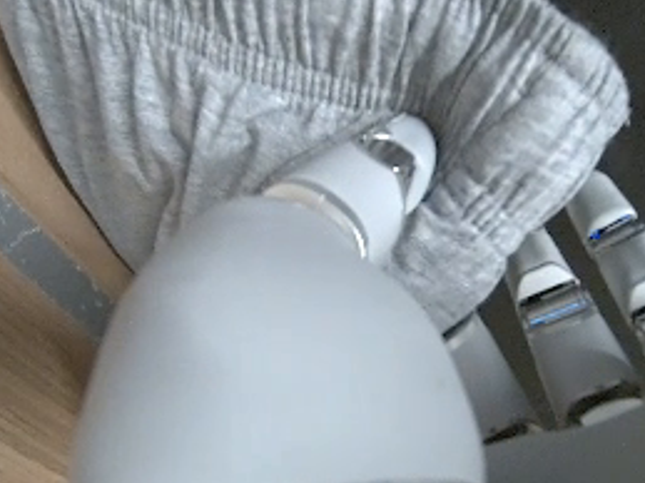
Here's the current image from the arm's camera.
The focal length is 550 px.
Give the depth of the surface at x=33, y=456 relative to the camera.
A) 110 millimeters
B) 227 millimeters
B) 227 millimeters
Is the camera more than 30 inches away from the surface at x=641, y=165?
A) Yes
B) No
B) No
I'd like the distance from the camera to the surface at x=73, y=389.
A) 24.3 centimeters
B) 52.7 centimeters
A) 24.3 centimeters
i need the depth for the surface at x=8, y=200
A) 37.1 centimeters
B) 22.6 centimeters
B) 22.6 centimeters
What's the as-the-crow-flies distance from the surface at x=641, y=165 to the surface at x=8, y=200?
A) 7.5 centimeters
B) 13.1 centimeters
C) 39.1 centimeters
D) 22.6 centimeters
C) 39.1 centimeters
